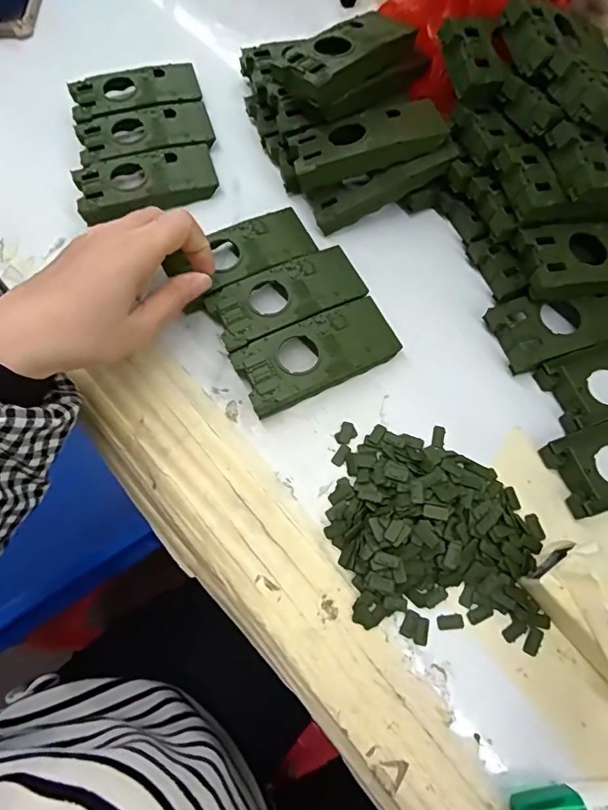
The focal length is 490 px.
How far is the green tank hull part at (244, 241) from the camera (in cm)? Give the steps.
Endpoints: (168, 276), (302, 223)
Actual size ≈ 10.2 cm
Apparent size = √((302 - 168)² + (276 - 223)²) = 144 px
Depth = focal length · actual size / apparent size = 490 · 10.2 / 144 = 34.7 cm
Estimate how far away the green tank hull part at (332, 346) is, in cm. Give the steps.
Endpoints: (249, 397), (392, 330)
Actual size ≈ 10.3 cm
Apparent size = √((392 - 249)² + (397 - 330)²) = 158 px
Depth = focal length · actual size / apparent size = 490 · 10.3 / 158 = 31.9 cm
